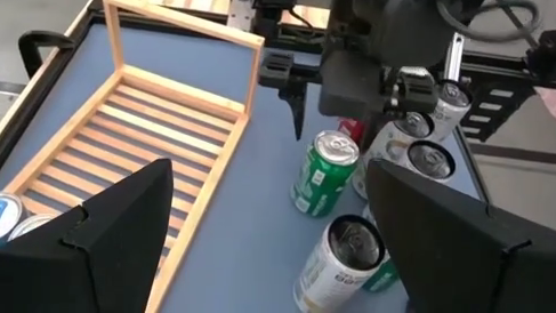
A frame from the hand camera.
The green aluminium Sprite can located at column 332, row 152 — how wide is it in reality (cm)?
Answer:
Maybe 5.6 cm.
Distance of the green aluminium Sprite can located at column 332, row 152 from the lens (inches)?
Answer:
About 17.7 in.
